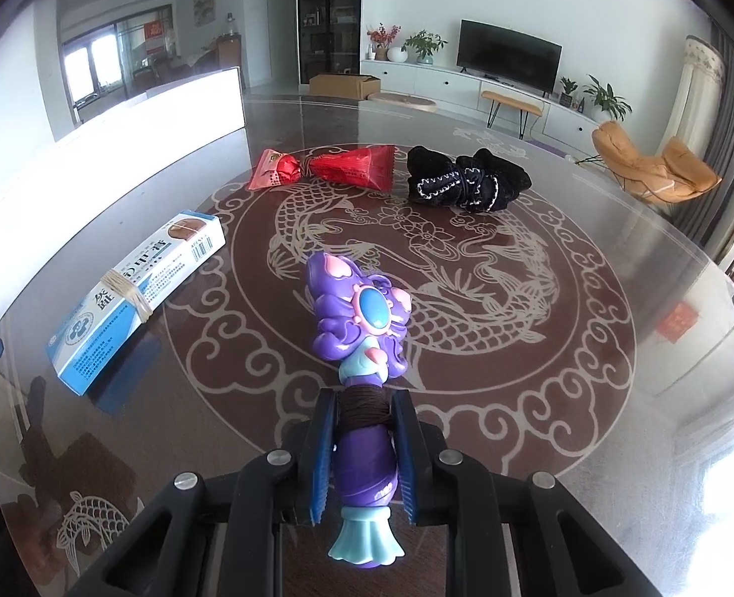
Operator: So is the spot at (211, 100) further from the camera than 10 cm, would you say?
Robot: yes
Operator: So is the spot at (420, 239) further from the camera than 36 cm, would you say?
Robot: no
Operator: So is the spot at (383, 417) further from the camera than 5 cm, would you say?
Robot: yes
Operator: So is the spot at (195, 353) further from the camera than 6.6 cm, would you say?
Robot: yes
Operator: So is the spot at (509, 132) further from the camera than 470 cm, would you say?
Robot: no
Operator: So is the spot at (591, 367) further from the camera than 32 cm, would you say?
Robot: no
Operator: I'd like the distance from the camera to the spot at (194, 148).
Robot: 32.2 cm
